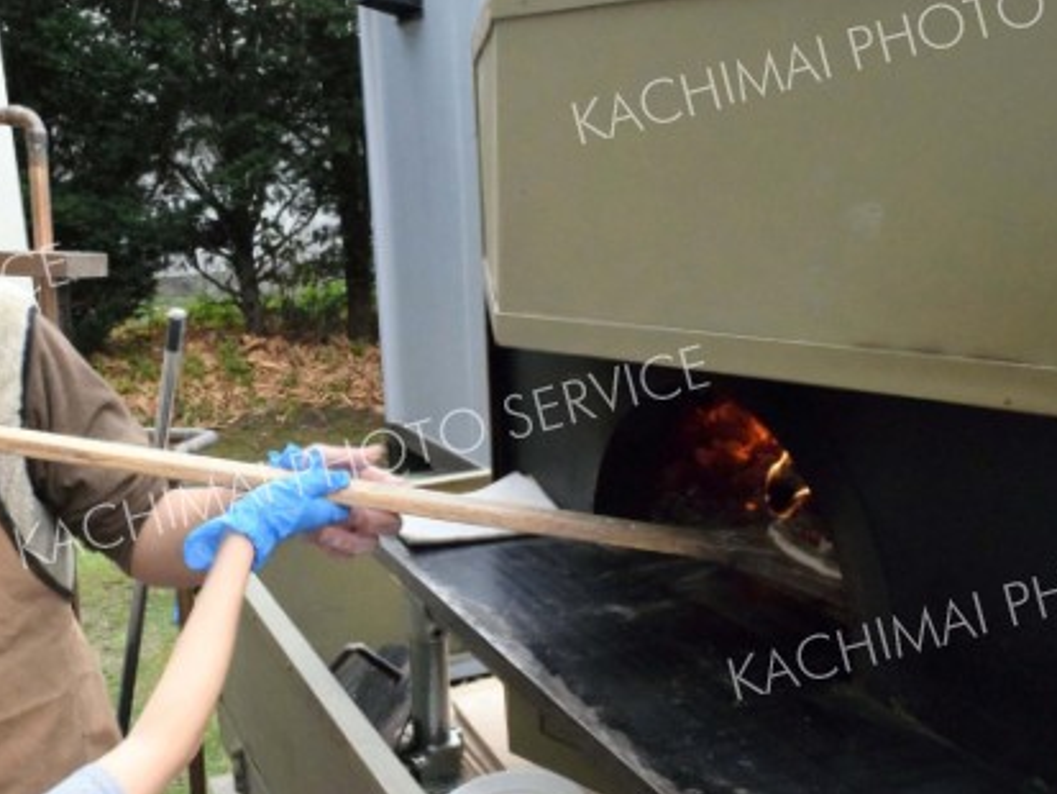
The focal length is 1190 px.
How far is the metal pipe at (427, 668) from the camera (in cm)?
229.3
